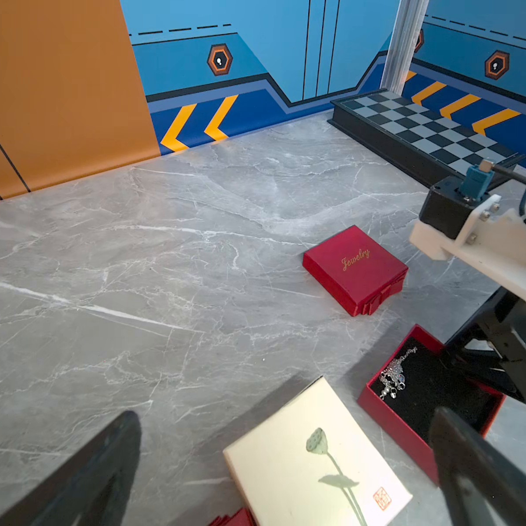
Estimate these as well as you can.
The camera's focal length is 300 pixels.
The gap from the gripper tips to the red box near (362, 275) is around 24.3 centimetres.
